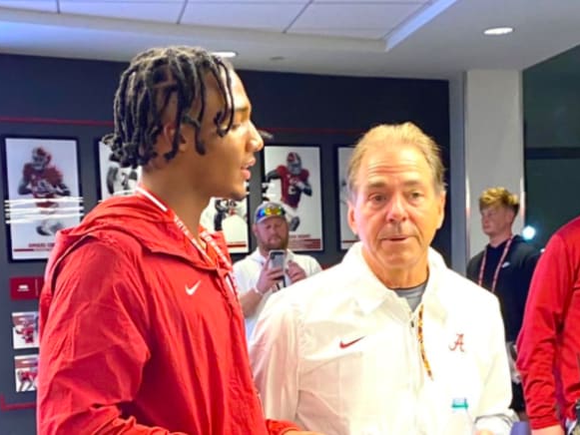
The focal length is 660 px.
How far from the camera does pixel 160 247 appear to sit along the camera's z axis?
0.86m

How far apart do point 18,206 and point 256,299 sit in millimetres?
1641

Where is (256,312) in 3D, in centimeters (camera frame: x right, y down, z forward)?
(-16, 45, 314)

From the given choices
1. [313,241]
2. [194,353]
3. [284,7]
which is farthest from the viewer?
[313,241]

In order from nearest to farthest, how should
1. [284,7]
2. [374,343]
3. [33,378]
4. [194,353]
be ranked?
[194,353]
[374,343]
[284,7]
[33,378]

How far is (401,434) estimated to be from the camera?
3.92 ft

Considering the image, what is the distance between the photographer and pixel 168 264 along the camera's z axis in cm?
86

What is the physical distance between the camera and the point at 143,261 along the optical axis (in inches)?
32.4

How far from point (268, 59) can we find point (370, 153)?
2.92 m

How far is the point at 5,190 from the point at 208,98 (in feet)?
10.7

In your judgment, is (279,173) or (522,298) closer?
(522,298)

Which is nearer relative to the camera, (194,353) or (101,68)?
(194,353)

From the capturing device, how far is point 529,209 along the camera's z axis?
16.9ft

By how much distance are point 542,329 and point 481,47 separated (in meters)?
2.35

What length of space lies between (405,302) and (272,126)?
326 cm

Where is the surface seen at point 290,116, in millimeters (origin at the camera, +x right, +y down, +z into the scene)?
(0, -681, 4445)

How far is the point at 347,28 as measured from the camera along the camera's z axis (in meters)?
3.62

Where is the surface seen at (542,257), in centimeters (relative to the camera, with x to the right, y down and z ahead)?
(81, 13, 213)

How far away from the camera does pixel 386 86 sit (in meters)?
4.68

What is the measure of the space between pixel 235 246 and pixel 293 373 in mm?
3146

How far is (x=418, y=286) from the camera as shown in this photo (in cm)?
131

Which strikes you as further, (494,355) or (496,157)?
(496,157)

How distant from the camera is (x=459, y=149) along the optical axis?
15.4 feet
